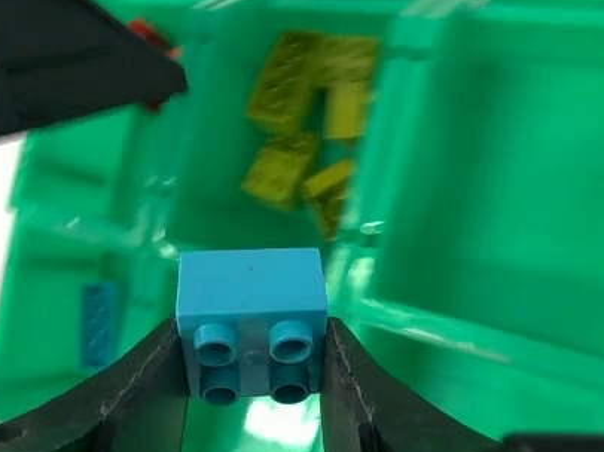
Okay, and how long is the yellow-green lego at (283, 95)?
A. 4.3 inches
B. 2.6 inches
B
The blue brick at (97, 333) to the yellow-green lego at (283, 95), how far?
A. 8.5 inches
B. 13.1 inches
A
How wide must the gripper open to fit around the cyan lego at (250, 307)?
A. 1.2 inches
B. 0.5 inches
C. 0.8 inches
A
What is the direct line distance between the cyan lego at (250, 307) and the bright green moulded plastic tray at (494, 257)?
A. 9.2 inches
B. 4.2 inches
C. 2.0 inches
A
Checking: how far is the bright green moulded plastic tray from my camera right now?
A. 12.6 inches
B. 2.2 inches
C. 4.0 inches
D. 7.1 inches
A
